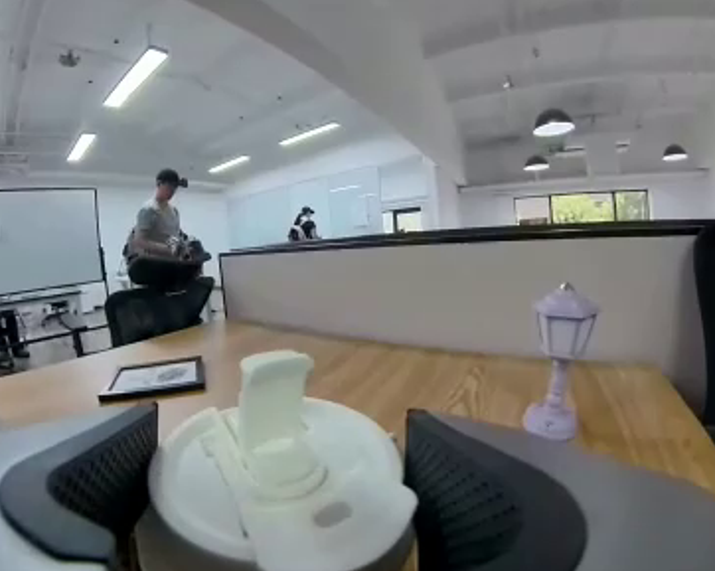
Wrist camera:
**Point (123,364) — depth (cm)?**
57.5 cm

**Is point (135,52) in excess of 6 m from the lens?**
no

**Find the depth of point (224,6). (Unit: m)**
0.980 m

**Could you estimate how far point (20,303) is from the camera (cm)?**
152.3 cm

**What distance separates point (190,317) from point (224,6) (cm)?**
151.2 cm

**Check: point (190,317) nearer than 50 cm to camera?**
no

